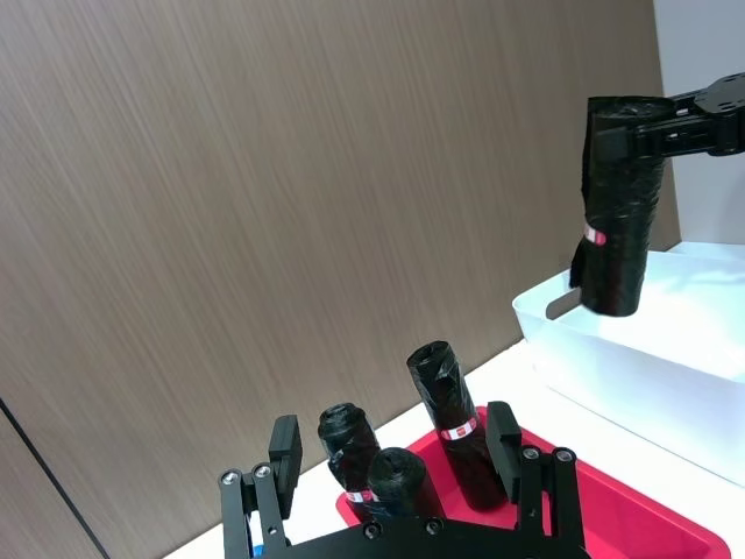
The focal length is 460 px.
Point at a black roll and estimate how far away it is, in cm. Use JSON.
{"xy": [433, 363], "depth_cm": 39.8}
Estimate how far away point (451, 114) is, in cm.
60.3
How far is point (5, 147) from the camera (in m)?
0.406
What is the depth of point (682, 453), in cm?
42.1
